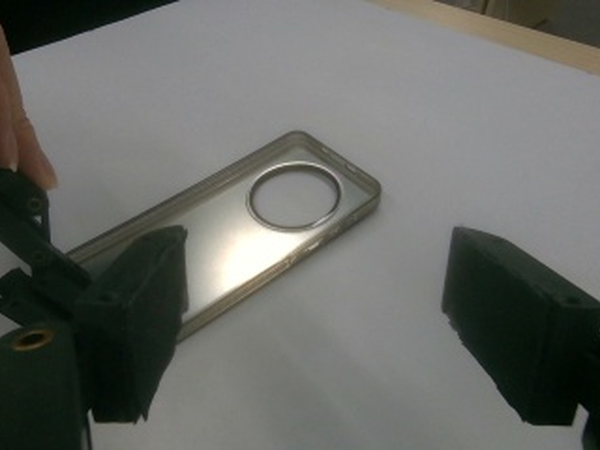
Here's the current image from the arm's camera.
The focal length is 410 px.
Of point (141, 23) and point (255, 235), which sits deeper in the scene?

point (141, 23)

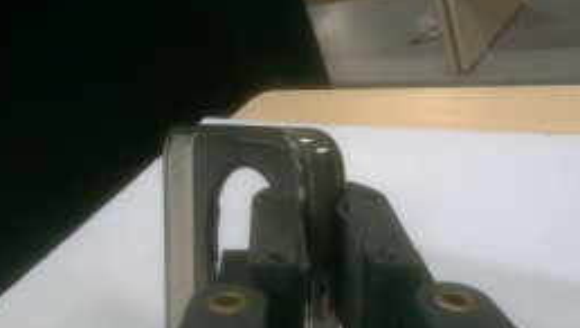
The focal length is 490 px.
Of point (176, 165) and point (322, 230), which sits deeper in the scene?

point (176, 165)

